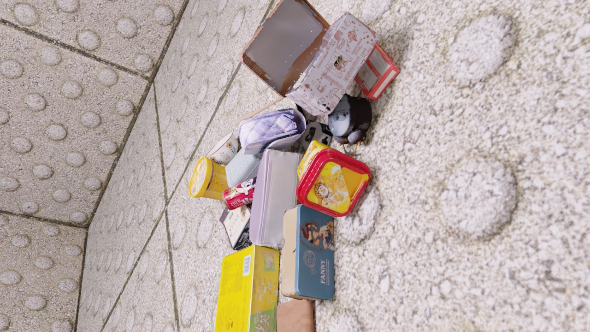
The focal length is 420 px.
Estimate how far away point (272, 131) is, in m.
0.900
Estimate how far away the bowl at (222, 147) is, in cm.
127.7
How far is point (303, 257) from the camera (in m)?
0.753
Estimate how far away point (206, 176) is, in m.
1.167
